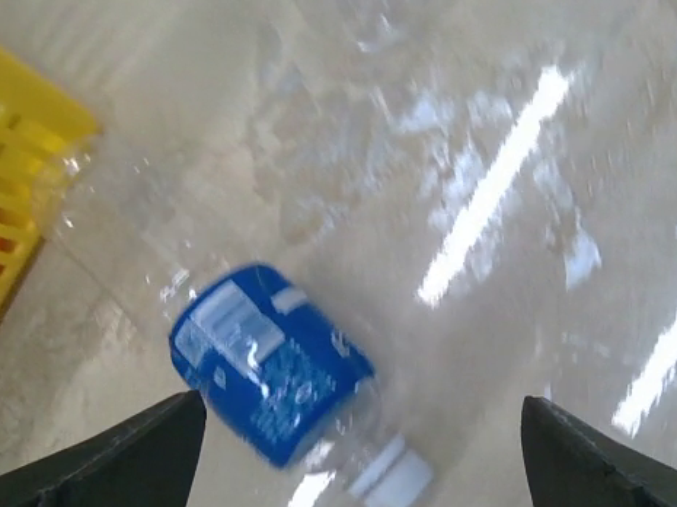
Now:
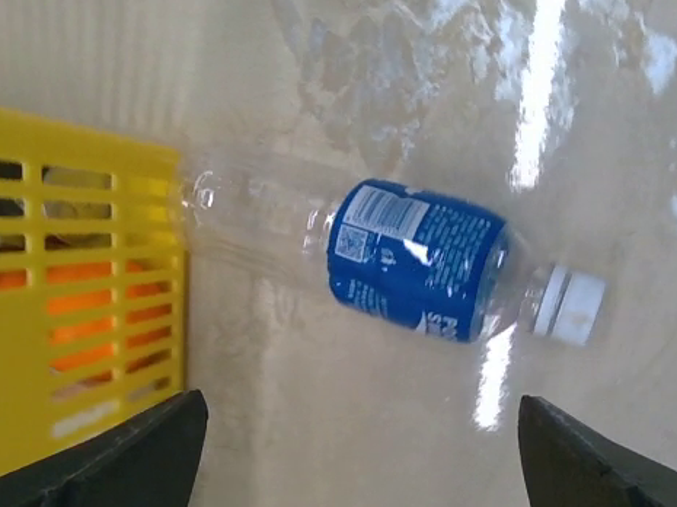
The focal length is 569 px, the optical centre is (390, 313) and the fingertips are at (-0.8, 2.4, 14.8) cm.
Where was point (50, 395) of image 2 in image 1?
out of view
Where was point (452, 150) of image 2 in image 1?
[367, 248]
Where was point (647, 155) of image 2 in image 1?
[538, 336]
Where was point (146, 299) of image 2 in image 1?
out of view
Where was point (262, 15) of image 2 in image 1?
[245, 35]
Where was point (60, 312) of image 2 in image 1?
out of view
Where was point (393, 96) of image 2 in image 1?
[335, 173]
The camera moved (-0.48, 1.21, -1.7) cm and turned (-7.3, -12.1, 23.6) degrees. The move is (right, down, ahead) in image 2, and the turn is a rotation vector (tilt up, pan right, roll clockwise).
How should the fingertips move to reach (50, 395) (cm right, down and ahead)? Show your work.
Match in image 1: out of view, so can't triangulate
Estimated depth ~ 26.3 cm
Right of the camera ~ -15.9 cm
Down from the camera ~ 3.8 cm
Offset = (right, down, depth) - fingertips = (-15.9, 3.8, 26.3) - (-0.8, 2.4, 14.8) = (-15.1, 1.4, 11.5) cm
Between the fingers? no
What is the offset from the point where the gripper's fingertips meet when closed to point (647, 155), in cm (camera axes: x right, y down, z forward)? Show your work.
Match in image 1: (538, 336)
Lens distortion: small, but there's too little parallax to triangulate reliably
Estimated depth ~ 25.2 cm
Right of the camera ~ 11.5 cm
Down from the camera ~ -7.1 cm
Offset = (right, down, depth) - fingertips = (11.5, -7.1, 25.2) - (-0.8, 2.4, 14.8) = (12.3, -9.5, 10.4) cm
Between the fingers? no
